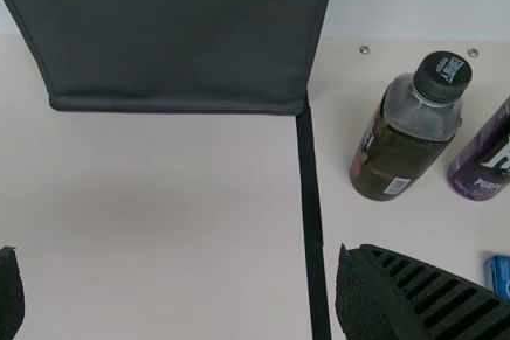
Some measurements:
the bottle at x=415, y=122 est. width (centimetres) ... 6.5
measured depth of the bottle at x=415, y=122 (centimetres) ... 38.3
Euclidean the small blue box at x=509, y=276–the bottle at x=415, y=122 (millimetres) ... 187
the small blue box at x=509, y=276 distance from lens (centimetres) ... 43.9
